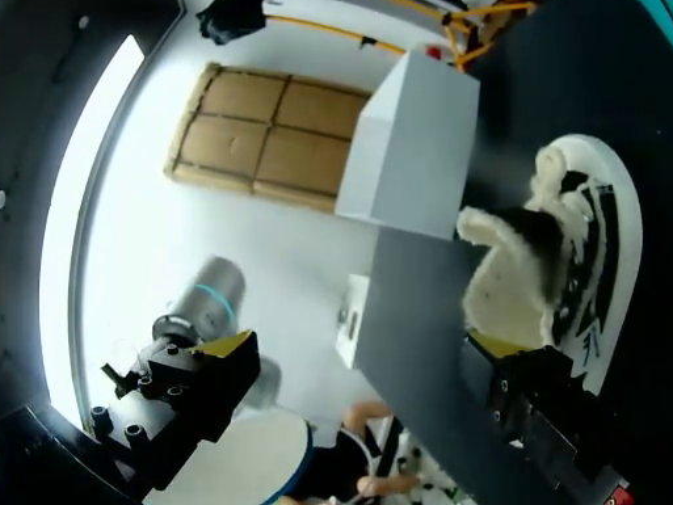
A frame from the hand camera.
camera range to the spot at pixel 245,181 - 146 cm
camera range to the spot at pixel 390,261 - 66 cm
camera range to the spot at pixel 218,240 - 153 cm
camera range to the spot at pixel 306,106 - 149 cm
camera range to the spot at pixel 173,252 - 148 cm
camera range to the spot at pixel 192,261 - 150 cm
the spot at pixel 413,189 depth value - 39 cm
